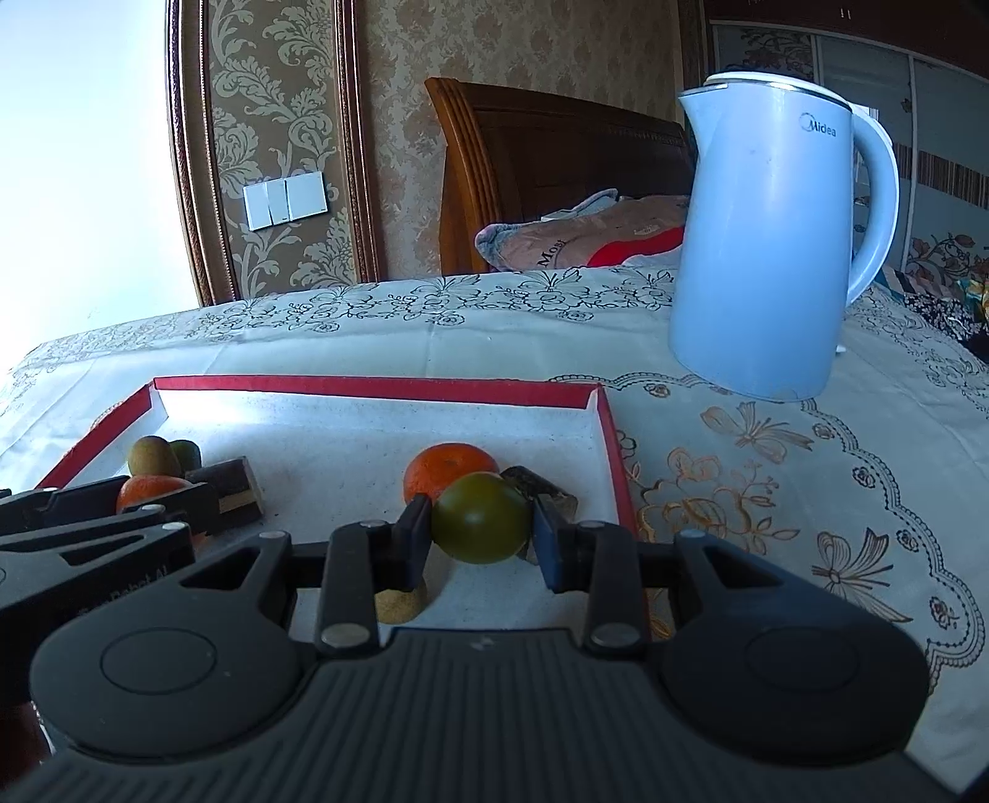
Is the width of the green fruit @ (482, 519) above 0.06m?
No.
In the actual world, the light blue kettle @ (767, 283) is how far from the green fruit @ (482, 519) (m)?
~0.263m.
How far off is the light blue kettle @ (767, 283) from whoever took this picture (m)?
~0.266m.
Find the distance between the green fruit @ (482, 519) and the camera. [m]
~0.132m.
